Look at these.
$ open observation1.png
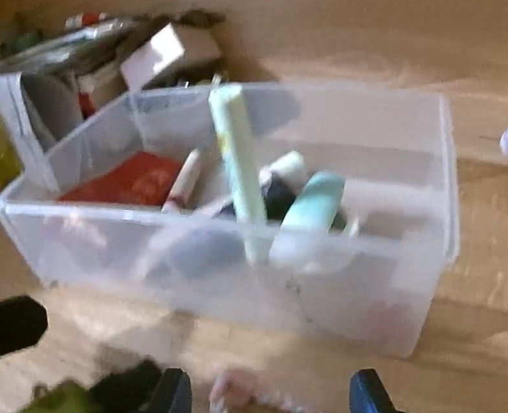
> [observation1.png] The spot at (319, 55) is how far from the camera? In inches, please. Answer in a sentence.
From where the picture was taken, the spot at (319, 55) is about 14.3in away.
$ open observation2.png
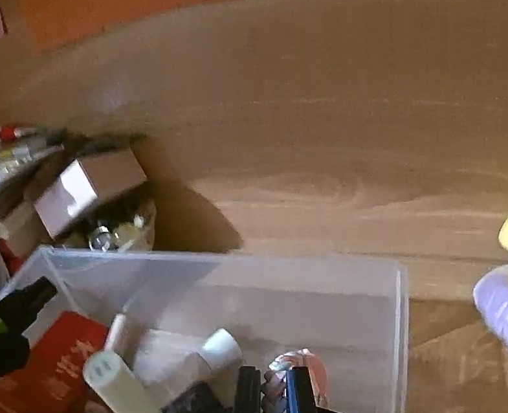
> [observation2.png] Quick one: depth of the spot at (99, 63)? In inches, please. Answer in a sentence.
From the lens, the spot at (99, 63) is about 12.1in away.
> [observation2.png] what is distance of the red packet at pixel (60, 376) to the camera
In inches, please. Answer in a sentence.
The red packet at pixel (60, 376) is at a depth of 9.3in.
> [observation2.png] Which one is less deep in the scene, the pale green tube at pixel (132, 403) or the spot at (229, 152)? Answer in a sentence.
Measured from the camera, the closer of the pale green tube at pixel (132, 403) and the spot at (229, 152) is the pale green tube at pixel (132, 403).
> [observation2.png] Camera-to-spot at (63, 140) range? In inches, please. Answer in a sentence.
The spot at (63, 140) lies at roughly 14.0in from the camera.
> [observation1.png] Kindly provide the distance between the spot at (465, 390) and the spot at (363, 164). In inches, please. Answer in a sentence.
Measured point to point, the spot at (465, 390) and the spot at (363, 164) are 7.2in apart.
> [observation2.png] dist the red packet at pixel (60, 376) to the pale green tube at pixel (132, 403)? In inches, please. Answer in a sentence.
A straight line from the red packet at pixel (60, 376) to the pale green tube at pixel (132, 403) would be 5.7in long.
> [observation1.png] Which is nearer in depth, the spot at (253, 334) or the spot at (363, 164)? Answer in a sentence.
Between the spot at (253, 334) and the spot at (363, 164), the one closer to the camera is the spot at (253, 334).
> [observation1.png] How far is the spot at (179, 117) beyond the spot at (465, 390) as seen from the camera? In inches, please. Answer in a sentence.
The difference in camera distance, the spot at (179, 117) minus the spot at (465, 390), is 7.0in.
